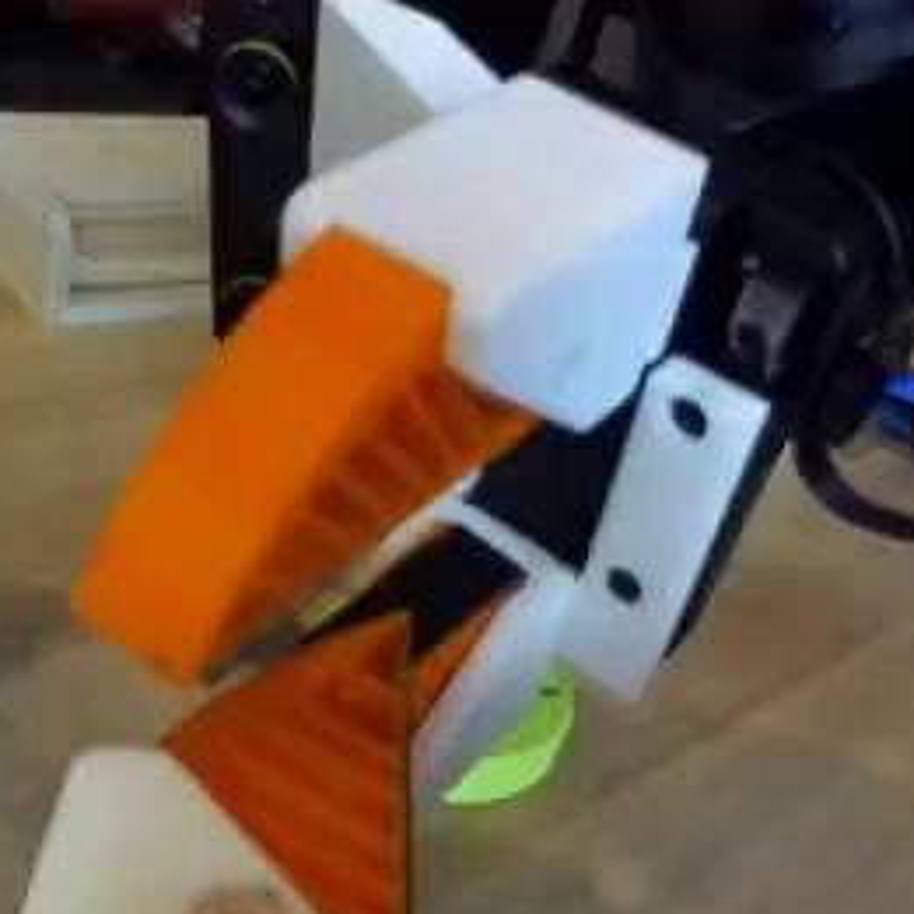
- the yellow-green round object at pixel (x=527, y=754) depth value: 39.7 centimetres
